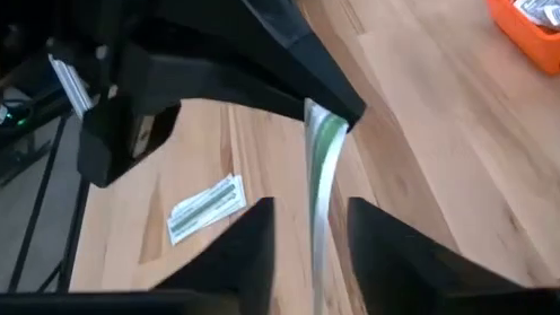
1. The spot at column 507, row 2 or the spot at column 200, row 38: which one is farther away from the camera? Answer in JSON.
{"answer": "spot at column 507, row 2"}
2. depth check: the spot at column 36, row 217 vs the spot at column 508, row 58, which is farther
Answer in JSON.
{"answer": "spot at column 36, row 217"}
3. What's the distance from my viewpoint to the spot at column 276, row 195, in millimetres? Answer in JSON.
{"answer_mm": 356}
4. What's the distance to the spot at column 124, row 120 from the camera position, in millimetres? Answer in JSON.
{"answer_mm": 159}
